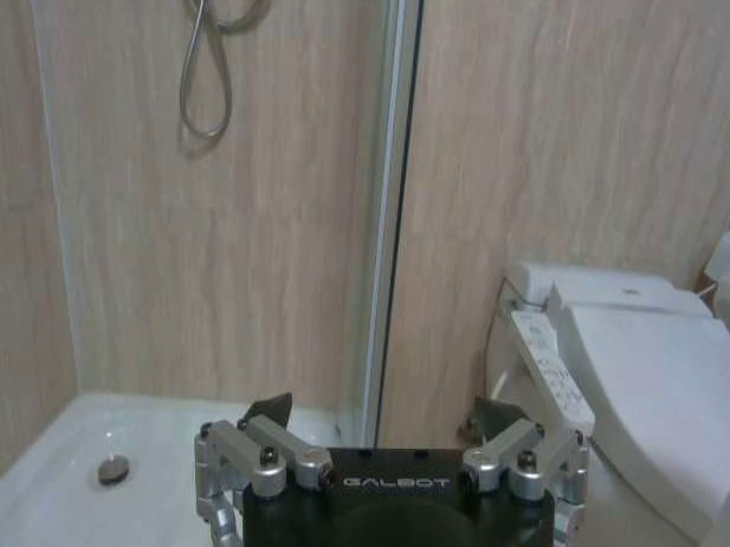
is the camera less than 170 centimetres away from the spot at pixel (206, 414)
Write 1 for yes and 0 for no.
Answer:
1
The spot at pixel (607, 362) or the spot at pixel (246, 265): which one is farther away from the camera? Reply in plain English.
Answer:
The more distant is the spot at pixel (246, 265).
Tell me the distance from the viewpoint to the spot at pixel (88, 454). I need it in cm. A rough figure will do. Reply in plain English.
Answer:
103 centimetres, roughly.
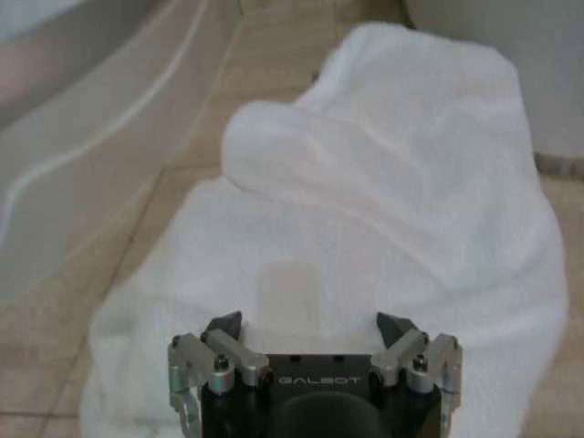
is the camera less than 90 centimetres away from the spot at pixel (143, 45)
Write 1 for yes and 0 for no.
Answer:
1
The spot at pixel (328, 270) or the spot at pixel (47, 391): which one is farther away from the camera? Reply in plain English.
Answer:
The more distant is the spot at pixel (47, 391).
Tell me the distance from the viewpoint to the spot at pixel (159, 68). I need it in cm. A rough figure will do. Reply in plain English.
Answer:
50 centimetres, roughly.
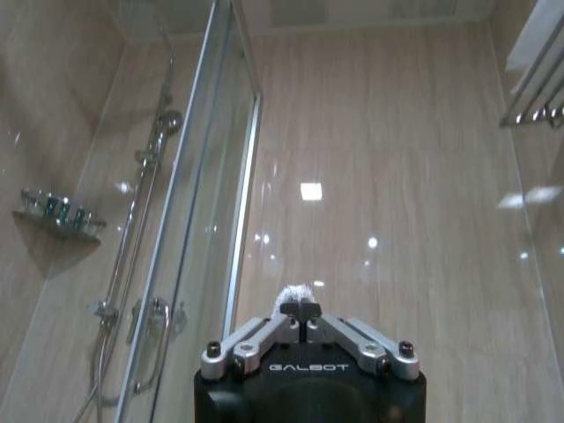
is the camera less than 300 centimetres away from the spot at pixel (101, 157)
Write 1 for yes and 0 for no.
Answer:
1
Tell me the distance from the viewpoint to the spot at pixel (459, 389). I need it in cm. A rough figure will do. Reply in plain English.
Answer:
94 centimetres, roughly.
